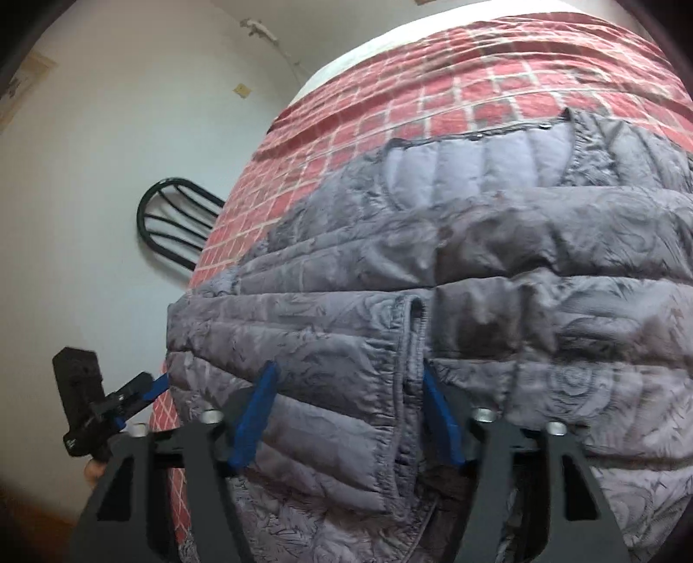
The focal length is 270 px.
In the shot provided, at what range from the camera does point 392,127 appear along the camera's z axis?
0.845 feet

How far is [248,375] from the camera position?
5.83 inches

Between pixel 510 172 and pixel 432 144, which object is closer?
pixel 510 172

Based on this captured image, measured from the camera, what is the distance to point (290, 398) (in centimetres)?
13.2

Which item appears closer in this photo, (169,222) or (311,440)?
(311,440)

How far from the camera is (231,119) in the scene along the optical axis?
1.078 meters

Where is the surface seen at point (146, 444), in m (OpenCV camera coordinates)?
(-0.062, 0.046, 0.054)

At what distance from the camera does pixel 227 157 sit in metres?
1.094

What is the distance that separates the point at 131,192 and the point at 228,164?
0.510 metres

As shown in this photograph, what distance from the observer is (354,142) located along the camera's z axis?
294 mm

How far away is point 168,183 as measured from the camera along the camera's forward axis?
856mm

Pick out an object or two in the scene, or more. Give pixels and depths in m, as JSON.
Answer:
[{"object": "elastic cuff", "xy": [411, 346], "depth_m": 0.103}, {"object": "black chair", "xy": [173, 216], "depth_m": 0.909}]

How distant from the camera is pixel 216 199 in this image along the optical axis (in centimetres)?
104.0

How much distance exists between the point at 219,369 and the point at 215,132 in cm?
133.9

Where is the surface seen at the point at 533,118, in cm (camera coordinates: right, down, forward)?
(15.6, -14.6, 14.3)

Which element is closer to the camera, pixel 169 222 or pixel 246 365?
pixel 246 365

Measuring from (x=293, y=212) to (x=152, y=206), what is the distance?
96.6 centimetres

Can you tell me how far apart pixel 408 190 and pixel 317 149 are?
236 mm
